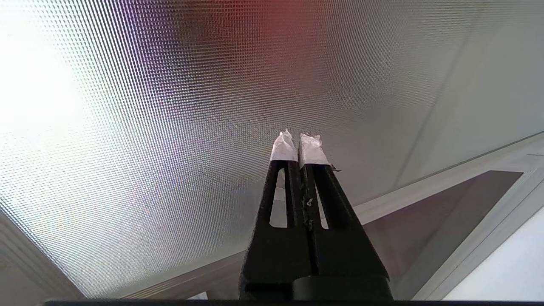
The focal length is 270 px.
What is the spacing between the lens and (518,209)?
455 millimetres

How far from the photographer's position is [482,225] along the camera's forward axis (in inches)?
20.13

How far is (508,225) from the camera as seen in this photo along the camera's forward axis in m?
0.478

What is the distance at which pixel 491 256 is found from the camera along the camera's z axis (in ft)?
1.709

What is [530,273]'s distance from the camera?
446 millimetres

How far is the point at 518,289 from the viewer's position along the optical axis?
46.2 cm

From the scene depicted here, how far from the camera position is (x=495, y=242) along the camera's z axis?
50.7 cm

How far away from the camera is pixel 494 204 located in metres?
0.490

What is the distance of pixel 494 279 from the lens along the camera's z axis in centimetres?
51.4
